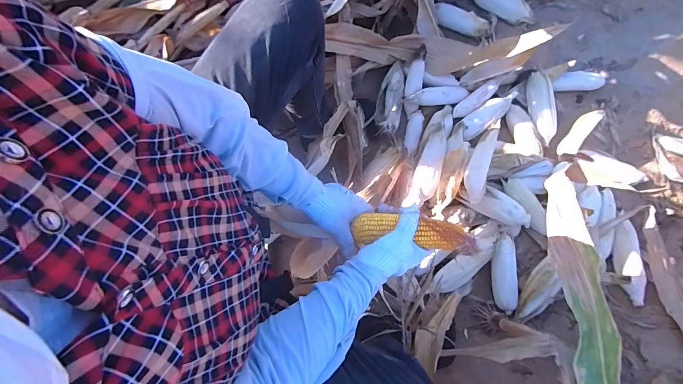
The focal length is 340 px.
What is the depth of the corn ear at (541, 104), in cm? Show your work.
Edge pixels: (534, 72), (548, 145)
Actual size: about 22.1 cm
Size in pixels = sqrt((548 - 534)^2 + (145 - 72)^2) = 74 px
Depth = focal length * actual size / size in pixels = 340 * 22.1 / 74 = 101.5 cm
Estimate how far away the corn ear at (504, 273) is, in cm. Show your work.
Edge pixels: (502, 233), (508, 314)
Actual size: about 20.9 cm
Size in pixels = sqrt((508 - 502)^2 + (314 - 233)^2) = 81 px
Depth = focal length * actual size / size in pixels = 340 * 20.9 / 81 = 87.7 cm
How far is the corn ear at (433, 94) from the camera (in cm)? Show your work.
Edge pixels: (405, 97), (469, 94)
Actual size: about 18.6 cm
Size in pixels = sqrt((469 - 405)^2 + (97 - 94)^2) = 64 px
Depth = focal length * actual size / size in pixels = 340 * 18.6 / 64 = 98.8 cm
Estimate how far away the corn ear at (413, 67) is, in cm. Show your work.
Edge pixels: (420, 45), (413, 94)
Actual size: about 14.5 cm
Size in pixels = sqrt((420 - 413)^2 + (94 - 45)^2) = 49 px
Depth = focal length * actual size / size in pixels = 340 * 14.5 / 49 = 100.6 cm
